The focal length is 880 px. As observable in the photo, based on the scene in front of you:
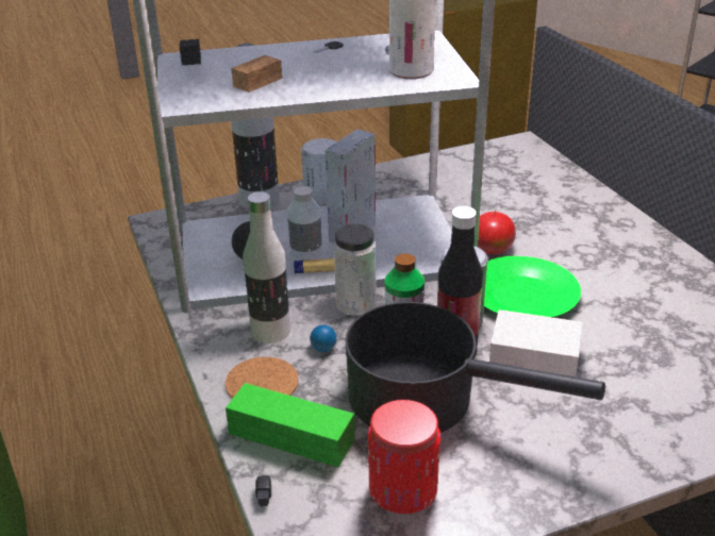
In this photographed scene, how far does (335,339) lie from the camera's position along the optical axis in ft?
4.175

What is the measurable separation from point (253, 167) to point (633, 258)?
0.672 meters

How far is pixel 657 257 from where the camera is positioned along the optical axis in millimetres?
1479

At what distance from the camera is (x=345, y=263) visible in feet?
4.266

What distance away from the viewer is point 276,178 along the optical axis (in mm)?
1624

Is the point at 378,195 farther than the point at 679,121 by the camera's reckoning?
Yes

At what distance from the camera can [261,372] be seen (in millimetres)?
1243

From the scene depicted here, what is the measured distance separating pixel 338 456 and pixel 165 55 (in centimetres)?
70.6

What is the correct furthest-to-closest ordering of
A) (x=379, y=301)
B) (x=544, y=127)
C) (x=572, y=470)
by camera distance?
(x=544, y=127) > (x=379, y=301) > (x=572, y=470)

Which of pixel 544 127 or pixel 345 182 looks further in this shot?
pixel 544 127

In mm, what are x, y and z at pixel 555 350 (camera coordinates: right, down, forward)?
(268, 112, 1205)

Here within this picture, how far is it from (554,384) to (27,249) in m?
2.112

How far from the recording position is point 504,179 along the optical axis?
1716 millimetres

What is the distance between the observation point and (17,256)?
8.850 ft

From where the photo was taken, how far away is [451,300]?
47.35 inches

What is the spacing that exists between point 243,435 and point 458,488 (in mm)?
282

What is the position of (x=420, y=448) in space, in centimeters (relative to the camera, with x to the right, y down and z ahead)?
(7.0, 19.9, 97.9)
